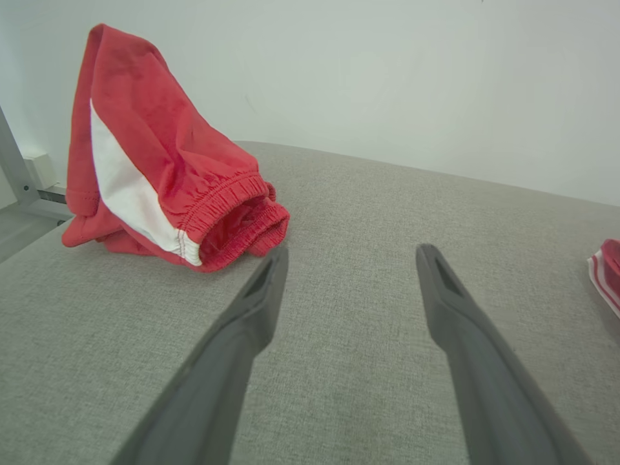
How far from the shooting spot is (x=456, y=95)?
555mm

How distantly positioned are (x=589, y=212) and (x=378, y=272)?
33.8 cm

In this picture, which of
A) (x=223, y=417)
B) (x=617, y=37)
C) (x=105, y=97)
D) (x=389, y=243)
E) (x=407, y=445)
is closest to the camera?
(x=223, y=417)

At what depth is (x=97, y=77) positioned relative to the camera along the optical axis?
0.723 feet

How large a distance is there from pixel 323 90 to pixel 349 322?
0.524 meters

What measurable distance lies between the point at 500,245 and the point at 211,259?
25.9 centimetres

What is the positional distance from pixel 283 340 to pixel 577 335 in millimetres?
214

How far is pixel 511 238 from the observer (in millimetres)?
294

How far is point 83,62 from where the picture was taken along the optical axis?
23.1 cm

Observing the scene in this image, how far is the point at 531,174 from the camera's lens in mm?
580

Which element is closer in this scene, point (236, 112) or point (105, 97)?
point (105, 97)

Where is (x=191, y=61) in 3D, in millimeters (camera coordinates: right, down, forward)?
(-234, -341, 659)

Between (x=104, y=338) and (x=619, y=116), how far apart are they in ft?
2.598

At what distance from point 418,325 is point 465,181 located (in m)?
0.300

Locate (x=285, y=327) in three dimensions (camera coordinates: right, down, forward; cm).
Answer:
(-1.6, 6.4, 21.3)

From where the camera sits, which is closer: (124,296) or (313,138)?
(124,296)

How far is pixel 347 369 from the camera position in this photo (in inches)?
7.49

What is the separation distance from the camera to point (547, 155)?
0.556m

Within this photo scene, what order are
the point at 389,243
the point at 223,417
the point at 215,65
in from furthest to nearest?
1. the point at 215,65
2. the point at 389,243
3. the point at 223,417

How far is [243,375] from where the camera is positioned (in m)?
0.077

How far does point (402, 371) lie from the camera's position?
188mm

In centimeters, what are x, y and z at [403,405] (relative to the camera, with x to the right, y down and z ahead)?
(5.5, 10.1, 17.3)
